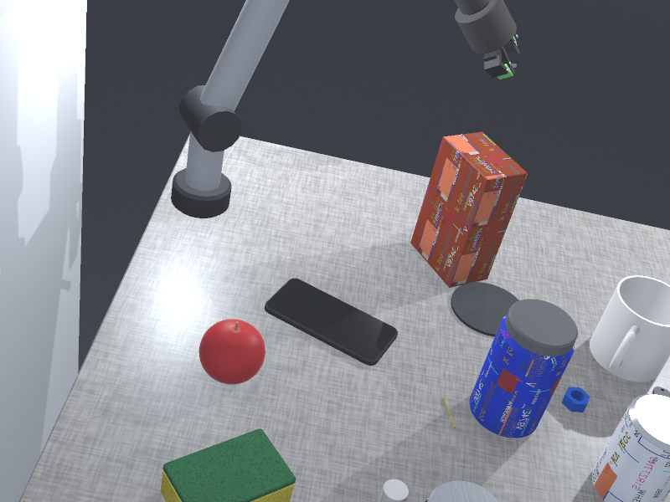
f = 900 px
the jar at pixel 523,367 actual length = 15.2 cm
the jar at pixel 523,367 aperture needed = 7.6 cm
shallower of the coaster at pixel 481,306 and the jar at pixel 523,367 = the jar
